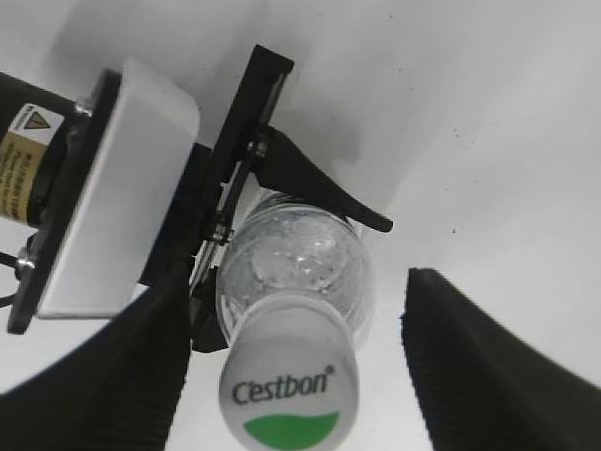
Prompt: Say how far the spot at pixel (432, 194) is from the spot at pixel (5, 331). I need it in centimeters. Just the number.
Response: 26.7

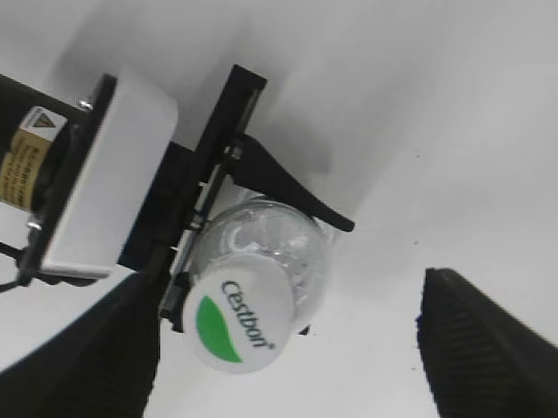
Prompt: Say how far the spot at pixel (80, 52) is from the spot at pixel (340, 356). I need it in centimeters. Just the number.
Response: 24.8

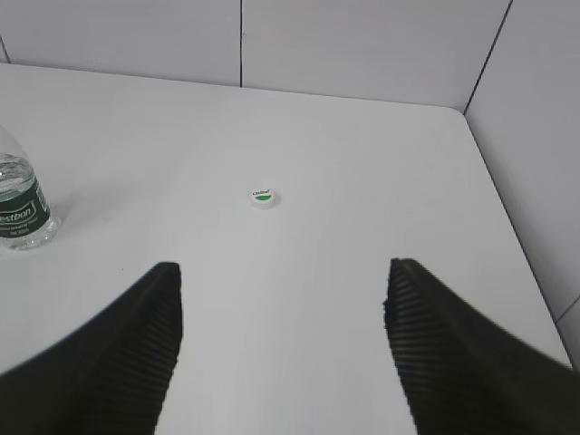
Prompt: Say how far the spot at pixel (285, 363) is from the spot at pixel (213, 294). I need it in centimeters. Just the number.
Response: 10.4

